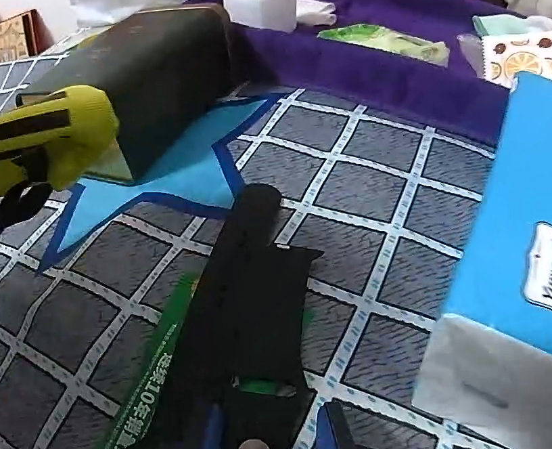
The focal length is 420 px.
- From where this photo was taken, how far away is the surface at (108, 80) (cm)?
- It's roughly 18.4 centimetres from the lens.
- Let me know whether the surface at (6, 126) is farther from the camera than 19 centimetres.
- No
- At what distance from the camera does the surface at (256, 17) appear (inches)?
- 10.7 inches from the camera.
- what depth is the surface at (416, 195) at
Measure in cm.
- Looks like 19.0 centimetres.
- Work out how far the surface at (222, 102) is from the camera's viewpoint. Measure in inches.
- Estimated at 10.4 inches.
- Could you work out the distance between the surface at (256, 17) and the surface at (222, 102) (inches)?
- About 2.8 inches.
